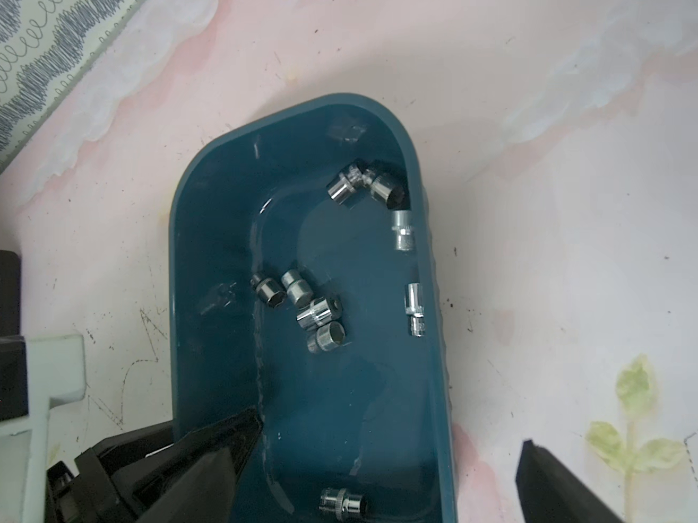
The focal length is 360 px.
**Question:** Where does the lone socket at column 343, row 502 sit laterally compared with the fingertips (centimetres)?
**Answer:** 1.8 cm to the left.

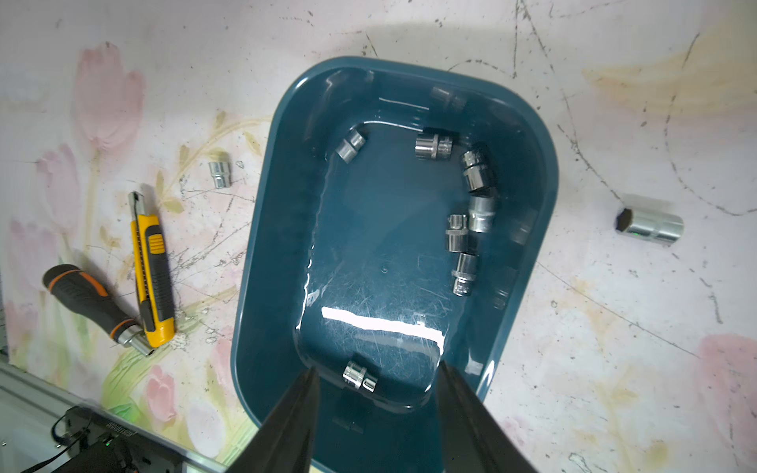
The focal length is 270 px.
**Question:** Where does the black-and-orange driver handle at column 90, row 303 sit laterally compared with the fingertips (centimetres)?
**Answer:** 32.7 cm to the left.

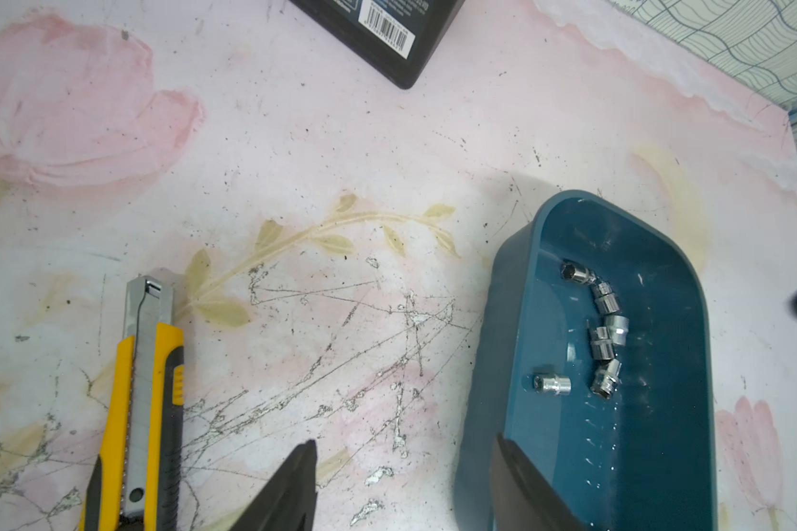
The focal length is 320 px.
**Question:** Where does the utility knife at column 147, row 397 sit laterally compared with the fingertips (centimetres)?
**Answer:** 12.7 cm to the left.

